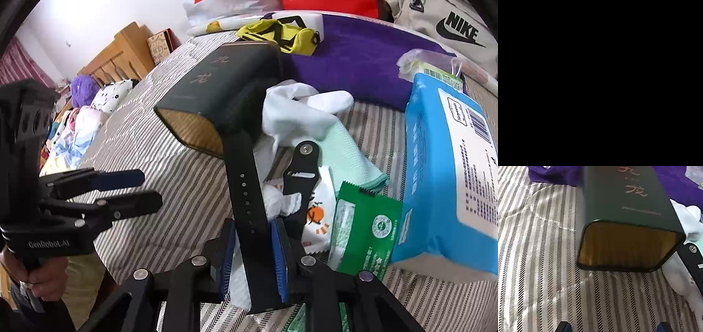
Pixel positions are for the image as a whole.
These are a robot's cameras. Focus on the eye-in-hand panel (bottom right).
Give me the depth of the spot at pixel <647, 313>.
15.1 cm

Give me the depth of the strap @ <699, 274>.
17.8 cm

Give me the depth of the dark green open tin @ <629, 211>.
12.4 cm

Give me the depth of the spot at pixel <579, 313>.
13.9 cm

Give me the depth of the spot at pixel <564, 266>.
15.9 cm

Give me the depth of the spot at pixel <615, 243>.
13.4 cm

